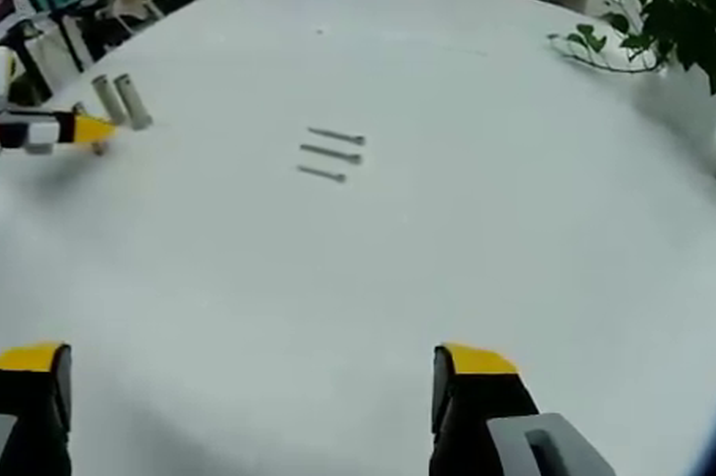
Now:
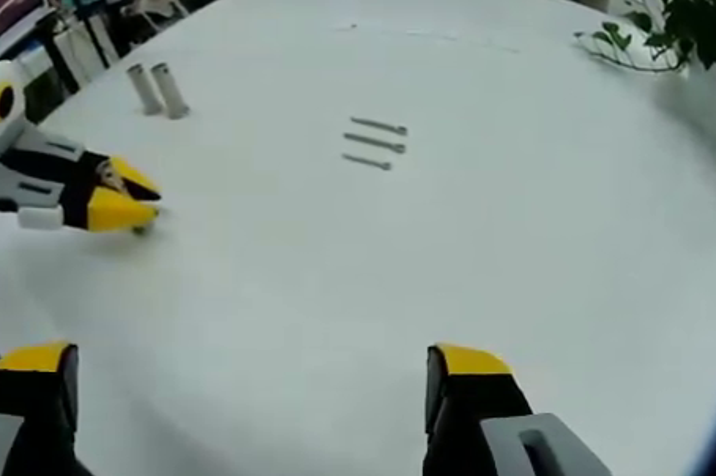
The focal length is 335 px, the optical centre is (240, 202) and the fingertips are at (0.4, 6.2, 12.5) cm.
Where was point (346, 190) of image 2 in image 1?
[303, 203]
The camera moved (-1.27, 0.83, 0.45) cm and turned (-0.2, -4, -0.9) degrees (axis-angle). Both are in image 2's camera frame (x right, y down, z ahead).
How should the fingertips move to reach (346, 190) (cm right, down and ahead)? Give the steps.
In image 1: (303, 203)
Lens distortion: too large to triangulate
Depth by eye ≈ 22.5 cm
Right of the camera ≈ 7.3 cm
Down from the camera ≈ -0.8 cm
From the fingertips = (right, down, depth) − fingertips = (7.3, -0.8, 22.5) − (0.4, 6.2, 12.5) = (6.9, -7.0, 10.0) cm
If I closed now, would that point be between the fingertips? no
